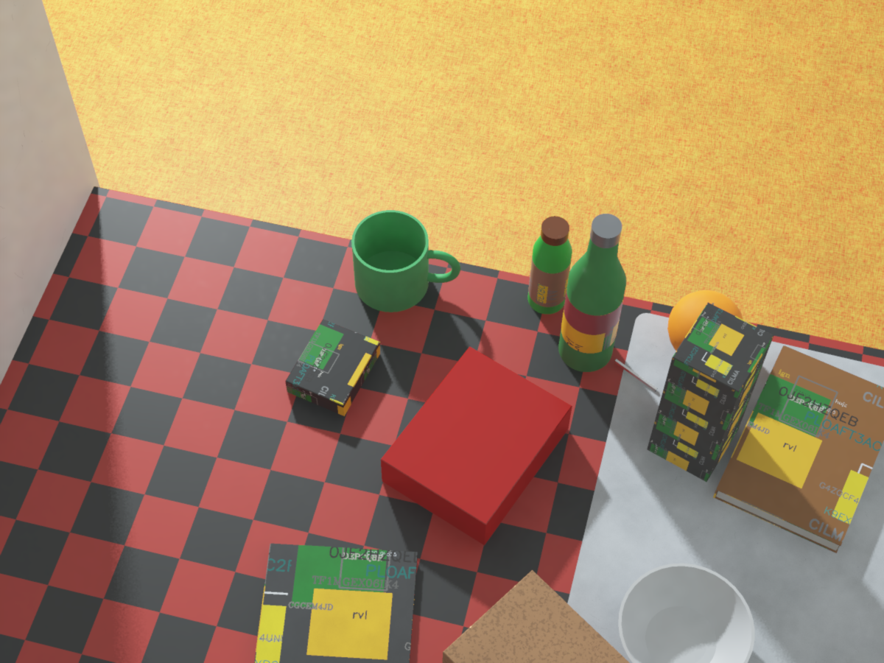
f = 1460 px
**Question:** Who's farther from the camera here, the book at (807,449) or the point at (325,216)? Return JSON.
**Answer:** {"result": "point at (325,216)"}

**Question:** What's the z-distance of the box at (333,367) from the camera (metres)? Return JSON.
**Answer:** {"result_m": 1.58}

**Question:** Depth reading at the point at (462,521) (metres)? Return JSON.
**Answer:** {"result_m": 1.49}

